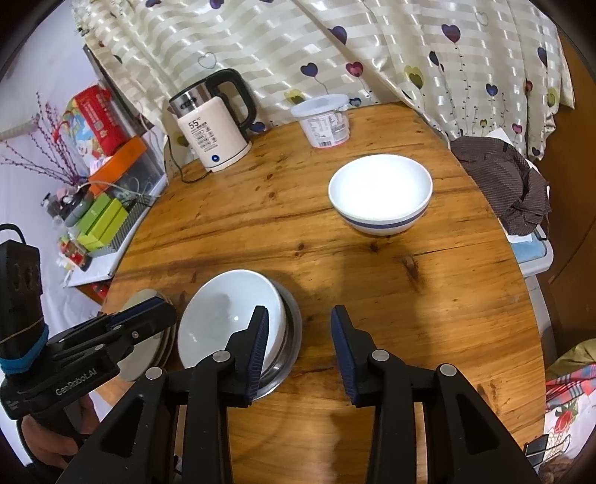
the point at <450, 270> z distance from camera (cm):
20
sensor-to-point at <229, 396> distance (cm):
6
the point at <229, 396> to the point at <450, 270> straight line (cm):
23
